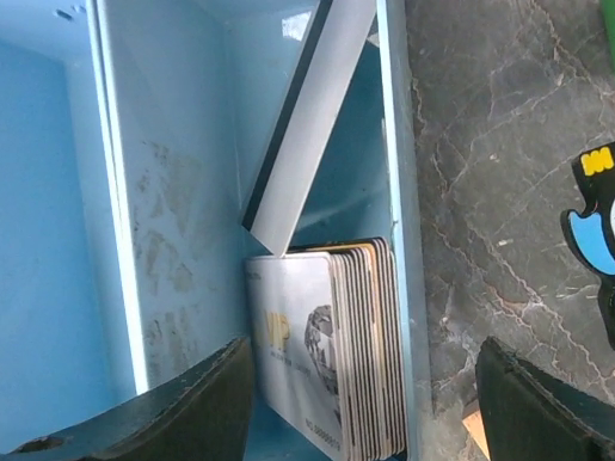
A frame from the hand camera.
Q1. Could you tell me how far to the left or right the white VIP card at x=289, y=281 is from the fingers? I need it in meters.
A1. left 0.022 meters

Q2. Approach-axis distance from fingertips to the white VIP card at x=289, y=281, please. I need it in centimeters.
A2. about 1.6 centimeters

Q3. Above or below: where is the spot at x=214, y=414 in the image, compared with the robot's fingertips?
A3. below

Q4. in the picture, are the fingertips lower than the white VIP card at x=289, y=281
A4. yes

